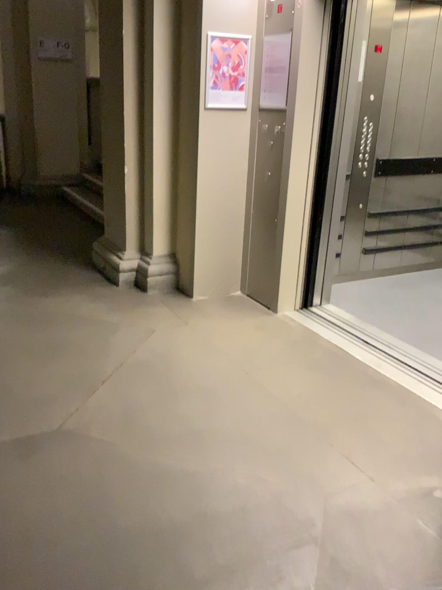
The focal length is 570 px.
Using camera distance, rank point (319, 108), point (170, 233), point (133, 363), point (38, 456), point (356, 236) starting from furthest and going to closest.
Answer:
point (356, 236) → point (170, 233) → point (319, 108) → point (133, 363) → point (38, 456)

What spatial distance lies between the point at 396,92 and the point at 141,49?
1902 millimetres

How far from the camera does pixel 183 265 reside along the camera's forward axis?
4.15 metres

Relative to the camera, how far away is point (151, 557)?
72.5 inches

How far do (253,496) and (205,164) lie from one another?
2449mm

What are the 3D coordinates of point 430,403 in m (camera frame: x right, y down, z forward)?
(1.05, 0.54, 2.86)

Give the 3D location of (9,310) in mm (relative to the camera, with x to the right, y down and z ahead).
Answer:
(-1406, 102, 3750)

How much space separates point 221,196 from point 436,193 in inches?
78.6

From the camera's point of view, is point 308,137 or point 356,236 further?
point 356,236

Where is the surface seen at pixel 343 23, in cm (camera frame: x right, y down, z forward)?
(75, -166, 345)

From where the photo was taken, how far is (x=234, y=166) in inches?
155

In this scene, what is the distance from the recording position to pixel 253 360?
325 cm

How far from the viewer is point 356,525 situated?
6.64ft

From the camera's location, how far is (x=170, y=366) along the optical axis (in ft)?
10.3

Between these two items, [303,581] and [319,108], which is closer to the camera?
[303,581]

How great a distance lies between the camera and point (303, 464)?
7.70ft

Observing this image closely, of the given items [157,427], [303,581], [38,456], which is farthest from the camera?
[157,427]

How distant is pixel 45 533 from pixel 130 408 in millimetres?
844

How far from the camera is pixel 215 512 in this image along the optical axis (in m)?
2.05

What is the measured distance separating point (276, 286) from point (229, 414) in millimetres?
1444

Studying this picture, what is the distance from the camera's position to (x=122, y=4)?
3903 millimetres

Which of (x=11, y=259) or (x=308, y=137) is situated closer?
(x=308, y=137)

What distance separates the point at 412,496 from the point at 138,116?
305 centimetres
